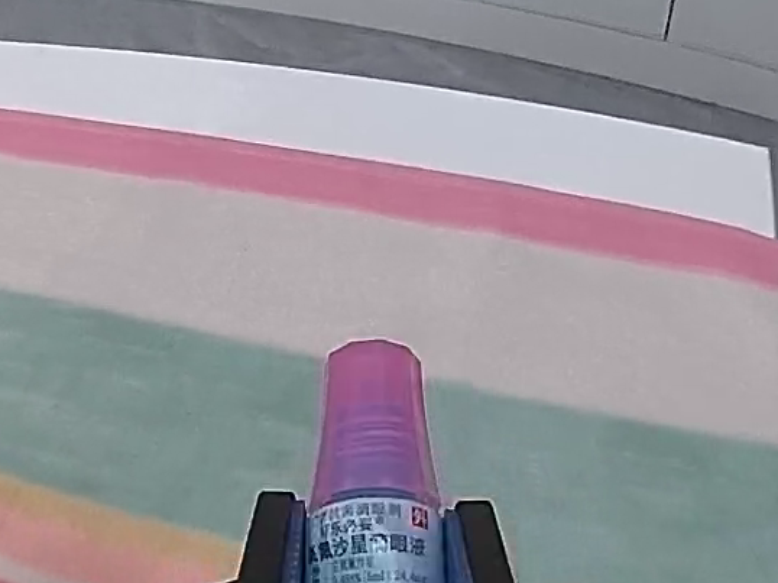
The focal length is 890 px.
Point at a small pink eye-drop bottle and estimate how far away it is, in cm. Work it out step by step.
Pixel: (376, 562)
Opposite edges: (307, 539), (440, 539)
Apparent size = 440 - 307 = 133 px
Actual size ~ 1.7 cm
Distance = focal length * actual size / apparent size = 890 * 1.7 / 133 = 11.4 cm
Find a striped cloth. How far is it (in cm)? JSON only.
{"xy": [48, 346], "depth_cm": 36.8}
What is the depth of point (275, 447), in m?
0.336
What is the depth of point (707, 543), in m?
0.302
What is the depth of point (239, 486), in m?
0.327
